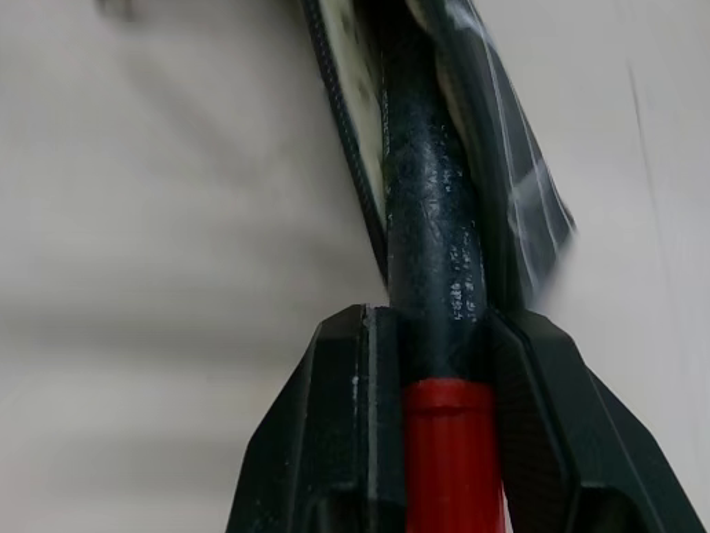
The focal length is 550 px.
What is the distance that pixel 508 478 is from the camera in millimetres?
78

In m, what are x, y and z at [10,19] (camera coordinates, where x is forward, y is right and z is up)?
(0.136, -0.085, 0.061)

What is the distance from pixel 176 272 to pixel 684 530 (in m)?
0.12

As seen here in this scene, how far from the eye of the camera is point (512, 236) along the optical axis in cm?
9.6

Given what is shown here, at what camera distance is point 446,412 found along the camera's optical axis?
8.0 centimetres

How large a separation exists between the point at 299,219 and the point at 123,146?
50mm

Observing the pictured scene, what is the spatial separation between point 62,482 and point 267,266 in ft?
0.23

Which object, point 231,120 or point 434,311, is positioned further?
point 231,120

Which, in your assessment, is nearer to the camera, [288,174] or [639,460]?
[639,460]

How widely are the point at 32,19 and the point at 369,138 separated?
3.88 inches

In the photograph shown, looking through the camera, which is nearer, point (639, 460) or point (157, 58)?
point (639, 460)

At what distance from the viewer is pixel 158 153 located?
0.480 feet

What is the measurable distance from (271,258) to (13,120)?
0.232 feet

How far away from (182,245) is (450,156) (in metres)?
0.08

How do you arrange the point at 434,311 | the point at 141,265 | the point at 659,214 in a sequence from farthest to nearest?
1. the point at 659,214
2. the point at 141,265
3. the point at 434,311

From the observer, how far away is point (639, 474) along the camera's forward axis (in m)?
0.06

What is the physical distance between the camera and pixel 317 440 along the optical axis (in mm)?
63

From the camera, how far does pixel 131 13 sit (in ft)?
0.49

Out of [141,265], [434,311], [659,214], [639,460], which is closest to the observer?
[639,460]

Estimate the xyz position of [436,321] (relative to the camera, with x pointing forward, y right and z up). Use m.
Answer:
(0.087, 0.013, -0.009)

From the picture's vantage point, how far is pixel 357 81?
103mm

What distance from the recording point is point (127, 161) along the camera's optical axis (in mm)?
142

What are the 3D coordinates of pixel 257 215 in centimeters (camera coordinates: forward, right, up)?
(15.5, -2.7, 1.4)
